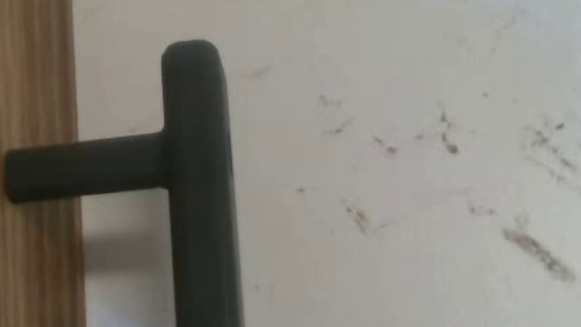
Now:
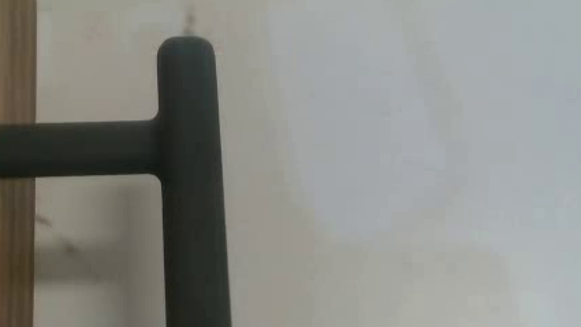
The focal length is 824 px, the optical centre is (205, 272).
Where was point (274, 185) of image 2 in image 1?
out of view
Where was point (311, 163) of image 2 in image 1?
out of view
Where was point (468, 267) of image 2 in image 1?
out of view
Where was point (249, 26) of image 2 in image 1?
out of view
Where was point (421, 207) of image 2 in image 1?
out of view
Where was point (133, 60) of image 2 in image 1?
out of view
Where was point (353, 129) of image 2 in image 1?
out of view
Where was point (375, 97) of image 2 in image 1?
out of view
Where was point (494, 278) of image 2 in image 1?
out of view
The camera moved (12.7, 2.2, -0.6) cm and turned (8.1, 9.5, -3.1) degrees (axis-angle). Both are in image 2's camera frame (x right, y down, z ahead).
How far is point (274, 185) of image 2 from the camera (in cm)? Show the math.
In image 1: out of view, so can't triangulate
Depth ≈ 27.3 cm
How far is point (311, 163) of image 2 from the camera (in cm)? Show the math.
In image 1: out of view, so can't triangulate
Depth ≈ 27.5 cm
